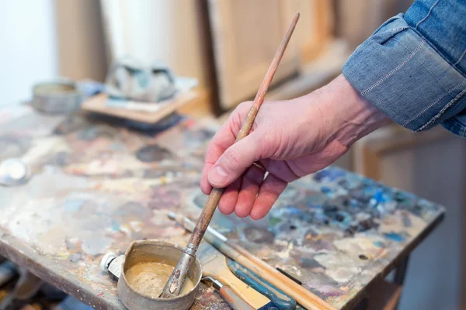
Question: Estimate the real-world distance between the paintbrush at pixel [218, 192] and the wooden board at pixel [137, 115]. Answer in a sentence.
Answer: In the real scene, the paintbrush at pixel [218, 192] and the wooden board at pixel [137, 115] are separated by 0.319 m, point to point.

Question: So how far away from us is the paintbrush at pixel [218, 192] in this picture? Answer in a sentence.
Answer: From the lens, the paintbrush at pixel [218, 192] is about 0.885 m away.

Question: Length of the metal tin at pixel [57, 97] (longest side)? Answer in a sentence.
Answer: The length of the metal tin at pixel [57, 97] is about 0.074 m.

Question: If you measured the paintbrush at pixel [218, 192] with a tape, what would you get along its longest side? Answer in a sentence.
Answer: Based on the photo, the length of the paintbrush at pixel [218, 192] is estimated at 0.342 m.

